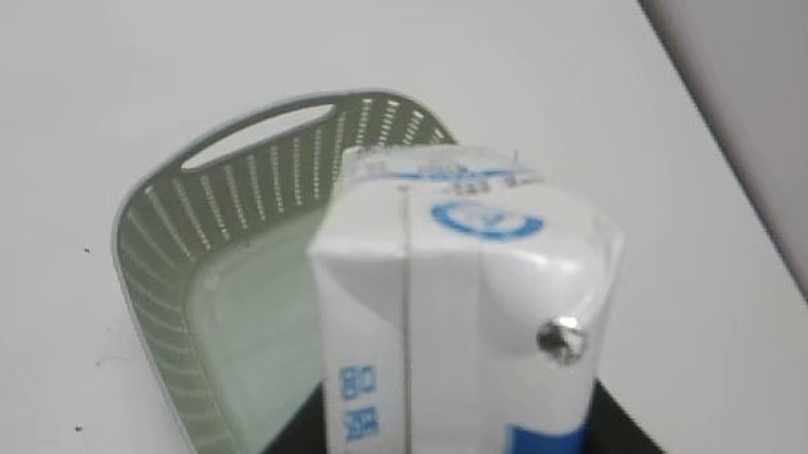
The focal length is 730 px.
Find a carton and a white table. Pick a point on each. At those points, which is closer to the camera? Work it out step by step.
Carton: pixel (462, 395), depth: about 8.5 cm
White table: pixel (168, 67), depth: about 37.2 cm
Comparison: 8.5 < 37.2
Closer to the camera: carton
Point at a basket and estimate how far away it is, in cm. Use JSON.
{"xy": [198, 320], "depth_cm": 34.5}
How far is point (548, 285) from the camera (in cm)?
7.9
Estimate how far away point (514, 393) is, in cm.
8.4
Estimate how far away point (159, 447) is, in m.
0.329
